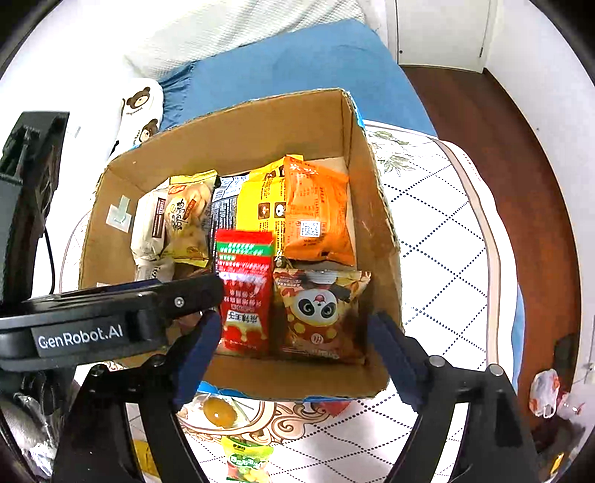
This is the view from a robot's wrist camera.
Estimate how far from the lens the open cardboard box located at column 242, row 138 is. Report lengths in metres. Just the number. 0.226
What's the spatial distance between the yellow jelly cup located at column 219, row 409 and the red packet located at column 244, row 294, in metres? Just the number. 0.154
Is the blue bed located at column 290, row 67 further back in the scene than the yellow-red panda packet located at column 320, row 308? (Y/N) Y.
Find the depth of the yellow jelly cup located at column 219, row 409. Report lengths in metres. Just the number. 0.214
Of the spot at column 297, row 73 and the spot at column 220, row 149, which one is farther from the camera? spot at column 297, row 73
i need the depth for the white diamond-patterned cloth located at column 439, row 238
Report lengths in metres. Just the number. 0.211
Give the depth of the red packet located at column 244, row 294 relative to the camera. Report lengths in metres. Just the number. 0.209
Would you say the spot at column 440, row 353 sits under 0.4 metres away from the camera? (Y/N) Y.
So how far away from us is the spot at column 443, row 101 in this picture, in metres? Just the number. 1.002
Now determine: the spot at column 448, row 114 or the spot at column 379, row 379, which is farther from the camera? spot at column 448, row 114
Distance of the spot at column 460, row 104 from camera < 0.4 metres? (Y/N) N.
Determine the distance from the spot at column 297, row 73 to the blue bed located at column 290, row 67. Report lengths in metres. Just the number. 0.073
